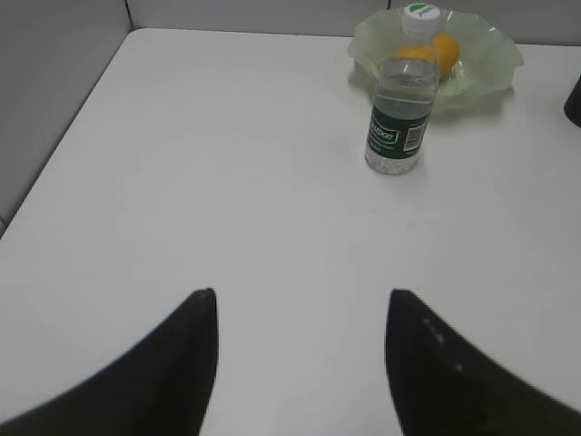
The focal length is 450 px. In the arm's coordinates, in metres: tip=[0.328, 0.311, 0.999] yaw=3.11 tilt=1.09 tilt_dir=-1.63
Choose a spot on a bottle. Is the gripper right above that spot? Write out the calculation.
Bottle: at (399, 109)
Going straight down, the gripper lands: below the picture
Offset right in the picture ≈ 0.108 m
Offset up in the picture ≈ 0.300 m
Picture right, in the arm's axes = (cos(yaw), sin(yaw)) = (cos(3.11), sin(3.11)) = (-1.000, 0.032)
Picture up, in the arm's axes = (-sin(yaw), cos(yaw)) = (-0.032, -1.000)
Move = offset right * picture right + offset up * picture up = 0.108 * (-1.000, 0.032) + 0.300 * (-0.032, -1.000) = (-0.118, -0.297) m
Goal = tip + move = (0.328, 0.311) + (-0.118, -0.297) = (0.210, 0.014) m
Length of the move = sqrt((-0.118)^2 + (-0.297)^2) = 0.320 m
Lined up (within 0.02 m)? 0.320 >= 0.02, so no
